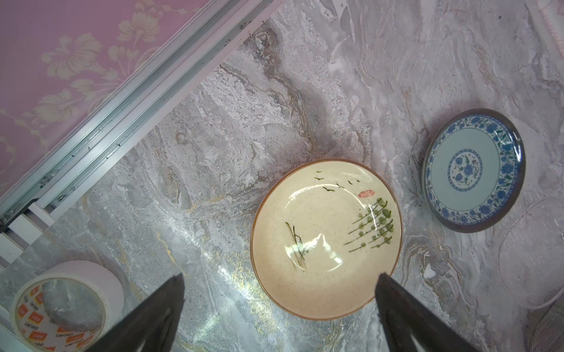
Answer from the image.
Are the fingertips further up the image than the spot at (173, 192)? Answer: No
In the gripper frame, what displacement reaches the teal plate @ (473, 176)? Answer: Right: 10.5 inches, down: 1.6 inches, forward: 7.0 inches
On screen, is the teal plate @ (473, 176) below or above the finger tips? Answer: Above
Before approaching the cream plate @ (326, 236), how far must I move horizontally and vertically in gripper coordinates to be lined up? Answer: Right: 2.3 inches, down: 3.6 inches
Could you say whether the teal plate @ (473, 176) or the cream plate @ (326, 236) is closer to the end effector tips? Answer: The cream plate
